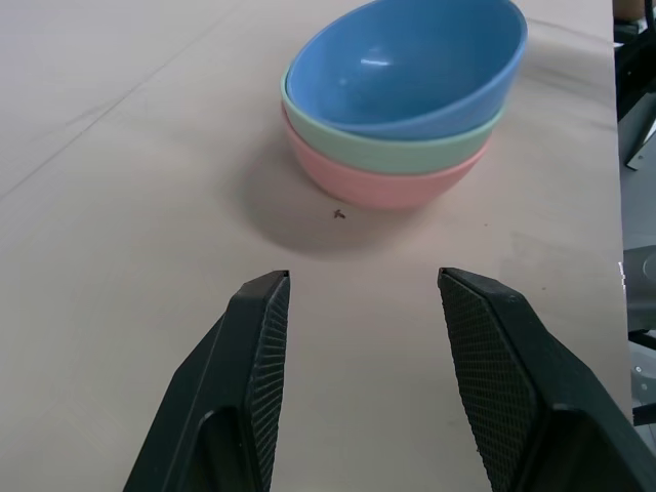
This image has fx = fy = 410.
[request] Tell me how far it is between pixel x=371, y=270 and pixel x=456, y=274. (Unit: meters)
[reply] Around 0.143 m.
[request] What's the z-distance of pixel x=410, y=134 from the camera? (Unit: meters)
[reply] Around 0.193 m.
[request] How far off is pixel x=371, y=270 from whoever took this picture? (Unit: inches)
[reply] Somewhere near 9.3 in.
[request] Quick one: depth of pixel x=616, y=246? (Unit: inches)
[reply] Maybe 10.2 in.
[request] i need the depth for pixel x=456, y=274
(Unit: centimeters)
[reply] Somewhere near 9.4 cm.
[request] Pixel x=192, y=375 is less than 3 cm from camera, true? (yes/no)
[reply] No
